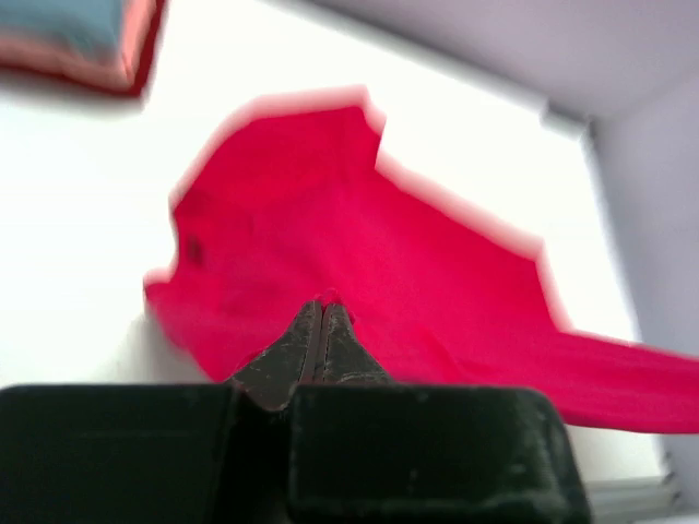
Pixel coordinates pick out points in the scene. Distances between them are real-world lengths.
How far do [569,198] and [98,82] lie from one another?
765mm

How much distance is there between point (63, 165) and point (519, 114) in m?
0.745

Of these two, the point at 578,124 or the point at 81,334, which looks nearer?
the point at 81,334

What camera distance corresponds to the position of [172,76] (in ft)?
1.739

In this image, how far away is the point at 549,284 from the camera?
693 mm

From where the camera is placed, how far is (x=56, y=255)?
420 millimetres

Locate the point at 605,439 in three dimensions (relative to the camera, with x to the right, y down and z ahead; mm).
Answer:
(400, 262, 642)

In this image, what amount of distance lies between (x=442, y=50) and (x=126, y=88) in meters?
0.565

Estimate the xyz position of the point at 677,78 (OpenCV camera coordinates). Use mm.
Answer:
(635, -355, 801)

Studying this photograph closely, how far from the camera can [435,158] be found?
67.3cm

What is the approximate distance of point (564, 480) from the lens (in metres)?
0.030

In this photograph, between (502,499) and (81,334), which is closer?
(502,499)

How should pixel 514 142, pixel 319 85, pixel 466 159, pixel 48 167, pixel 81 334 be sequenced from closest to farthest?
pixel 81 334 → pixel 48 167 → pixel 319 85 → pixel 466 159 → pixel 514 142

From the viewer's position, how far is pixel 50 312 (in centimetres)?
40.4

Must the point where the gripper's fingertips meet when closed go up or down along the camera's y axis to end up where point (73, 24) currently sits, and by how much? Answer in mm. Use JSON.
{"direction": "up", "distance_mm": 239}

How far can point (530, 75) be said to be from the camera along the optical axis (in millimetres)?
828

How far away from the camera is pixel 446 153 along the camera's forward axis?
68.7cm

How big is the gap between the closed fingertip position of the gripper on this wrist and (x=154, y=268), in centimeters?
36.1

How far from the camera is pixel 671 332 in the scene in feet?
2.522

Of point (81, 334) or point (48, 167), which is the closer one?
point (81, 334)

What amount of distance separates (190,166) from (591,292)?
0.668 m

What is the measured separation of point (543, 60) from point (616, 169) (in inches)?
11.58

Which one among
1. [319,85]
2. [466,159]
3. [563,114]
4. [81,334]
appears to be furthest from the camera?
[563,114]

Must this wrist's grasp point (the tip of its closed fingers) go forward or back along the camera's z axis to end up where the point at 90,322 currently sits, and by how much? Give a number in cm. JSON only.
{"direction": "forward", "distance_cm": 26.5}

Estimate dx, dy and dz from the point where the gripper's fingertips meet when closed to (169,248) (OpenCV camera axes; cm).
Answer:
(-18.2, -3.6, 31.8)

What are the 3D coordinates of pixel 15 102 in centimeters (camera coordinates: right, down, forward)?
(-34.4, -17.3, 44.8)

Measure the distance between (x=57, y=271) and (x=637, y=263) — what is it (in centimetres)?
96.2
